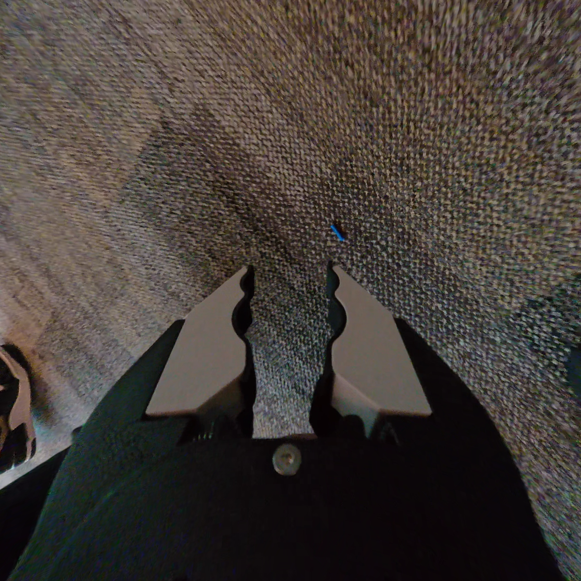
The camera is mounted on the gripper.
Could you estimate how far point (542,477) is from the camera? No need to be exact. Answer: roughly 32 centimeters
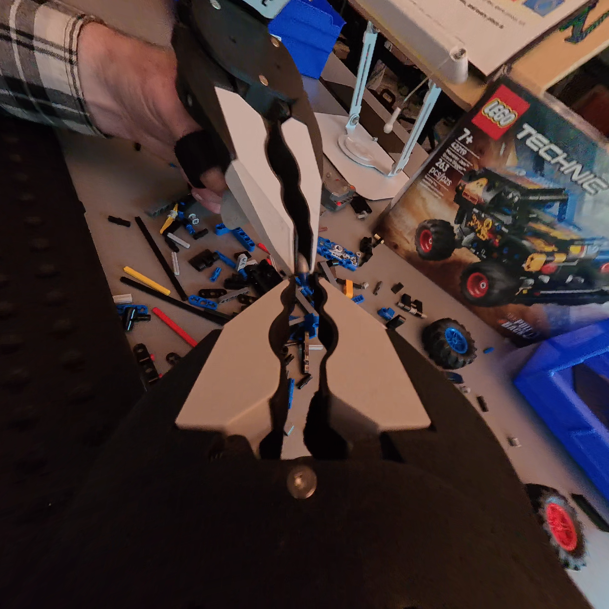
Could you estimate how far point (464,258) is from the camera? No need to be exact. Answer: roughly 32 centimeters
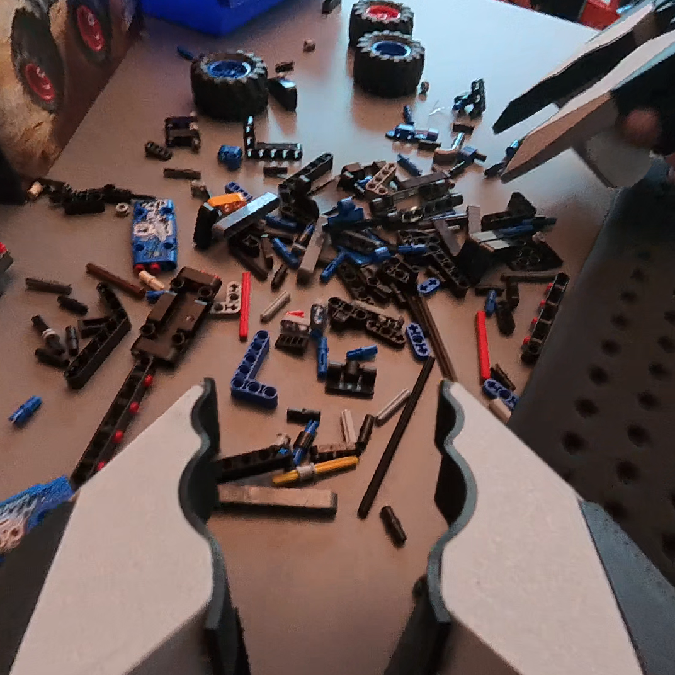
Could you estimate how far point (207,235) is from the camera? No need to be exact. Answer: roughly 31 centimeters
